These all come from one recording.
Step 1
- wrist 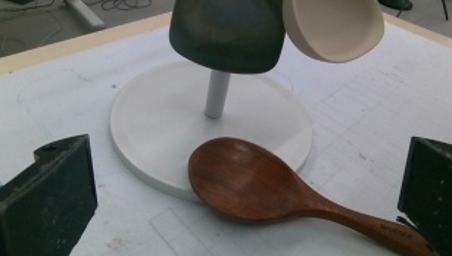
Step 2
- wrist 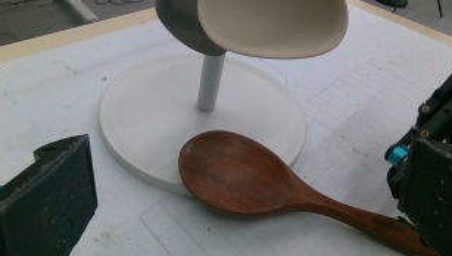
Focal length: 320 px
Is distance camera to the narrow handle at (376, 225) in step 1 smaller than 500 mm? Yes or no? Yes.
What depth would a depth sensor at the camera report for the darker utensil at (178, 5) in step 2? Approximately 219 mm.
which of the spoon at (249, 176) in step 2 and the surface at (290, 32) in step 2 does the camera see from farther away The spoon at (249, 176) in step 2 is more distant.
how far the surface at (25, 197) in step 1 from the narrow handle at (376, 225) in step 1 Somewhere around 255 mm.
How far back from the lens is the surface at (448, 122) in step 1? Maybe 399 mm.
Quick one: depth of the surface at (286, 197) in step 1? 254 mm from the camera.
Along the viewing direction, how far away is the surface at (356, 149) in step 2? Approximately 332 mm.
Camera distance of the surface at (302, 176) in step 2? I'd say 294 mm.
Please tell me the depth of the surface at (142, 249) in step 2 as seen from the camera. The depth is 223 mm.
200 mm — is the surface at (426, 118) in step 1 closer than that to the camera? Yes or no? No.
